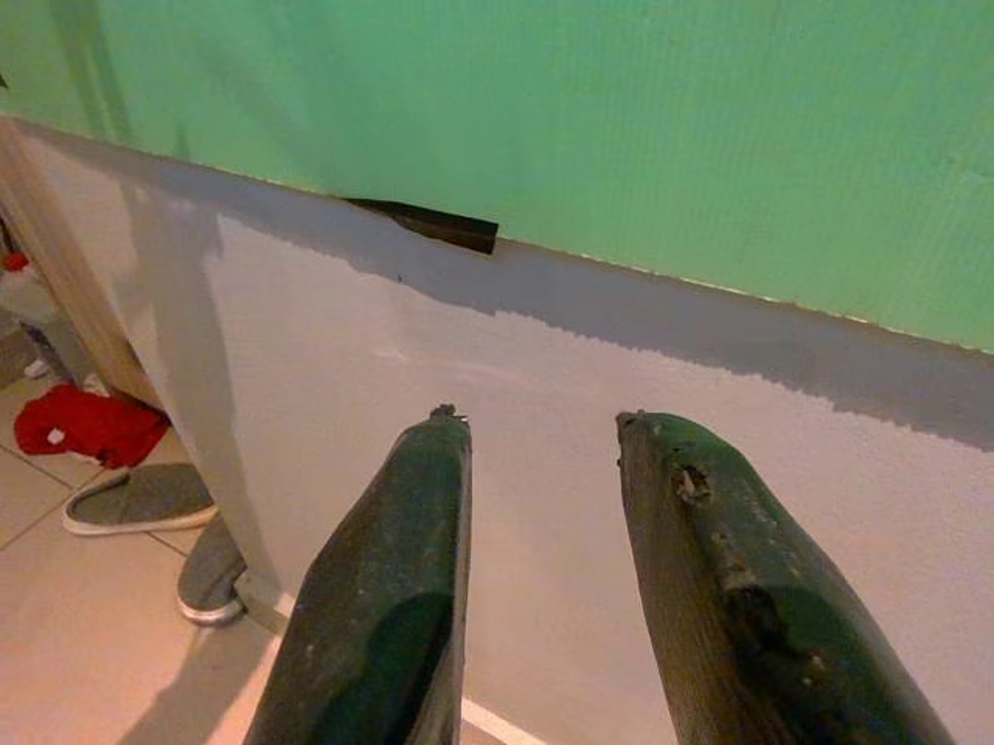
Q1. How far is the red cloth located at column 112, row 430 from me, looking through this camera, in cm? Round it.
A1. ~97 centimeters

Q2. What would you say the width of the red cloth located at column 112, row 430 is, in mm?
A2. ~95 millimeters

